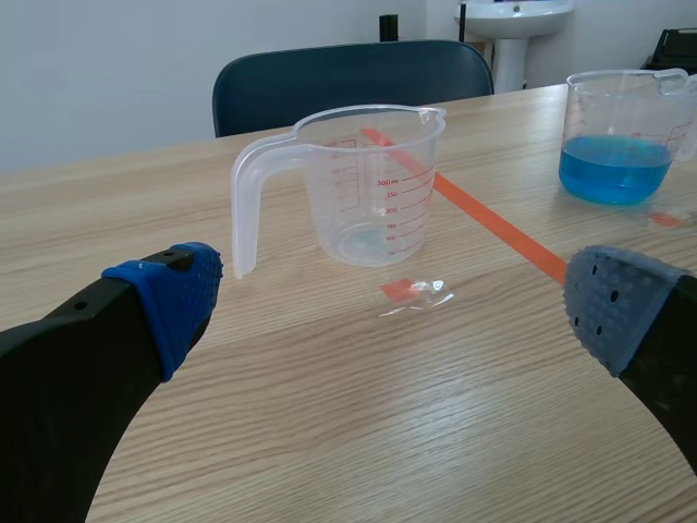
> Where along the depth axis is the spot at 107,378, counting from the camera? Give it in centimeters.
7.5
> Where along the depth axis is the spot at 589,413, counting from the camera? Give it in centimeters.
18.6
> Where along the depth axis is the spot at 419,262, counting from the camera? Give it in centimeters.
29.1
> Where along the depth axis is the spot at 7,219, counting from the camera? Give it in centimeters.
38.9
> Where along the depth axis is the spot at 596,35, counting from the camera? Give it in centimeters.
219.0
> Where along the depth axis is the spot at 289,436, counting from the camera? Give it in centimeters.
18.5
